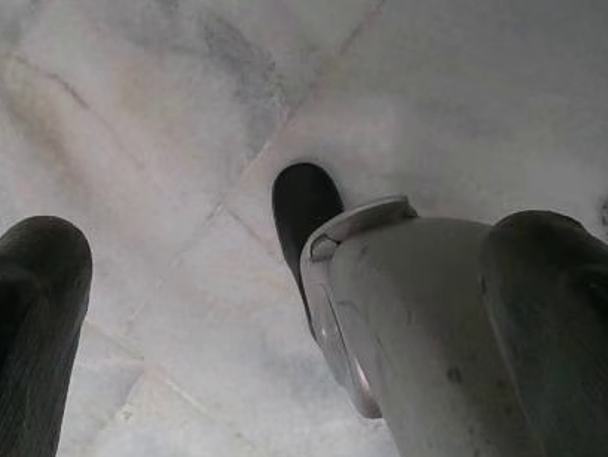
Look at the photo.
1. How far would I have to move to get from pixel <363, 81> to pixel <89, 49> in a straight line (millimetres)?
267 millimetres
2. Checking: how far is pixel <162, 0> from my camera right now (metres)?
0.567 metres
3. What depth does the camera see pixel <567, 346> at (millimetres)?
81 millimetres
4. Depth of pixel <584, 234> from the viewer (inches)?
3.7 inches
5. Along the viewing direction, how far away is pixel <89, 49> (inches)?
22.5 inches
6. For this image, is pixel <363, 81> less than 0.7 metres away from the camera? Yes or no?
yes
